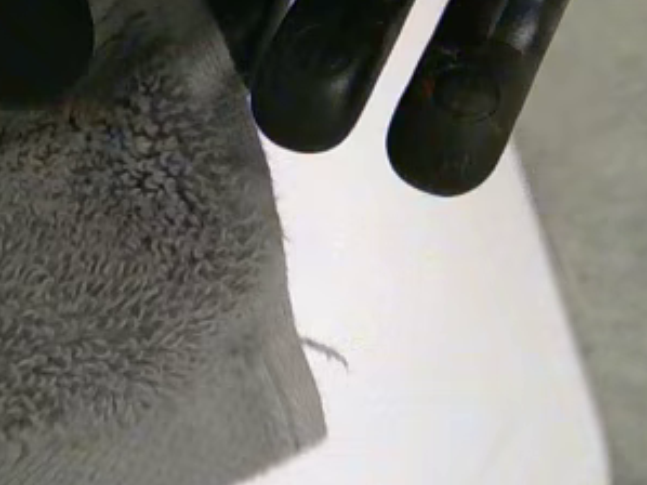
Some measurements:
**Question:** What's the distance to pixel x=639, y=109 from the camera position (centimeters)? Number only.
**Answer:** 60.9

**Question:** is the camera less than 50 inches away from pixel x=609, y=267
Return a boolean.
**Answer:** true

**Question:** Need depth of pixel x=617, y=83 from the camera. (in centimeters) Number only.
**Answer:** 61.0

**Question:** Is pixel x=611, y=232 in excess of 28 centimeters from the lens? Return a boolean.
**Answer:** true

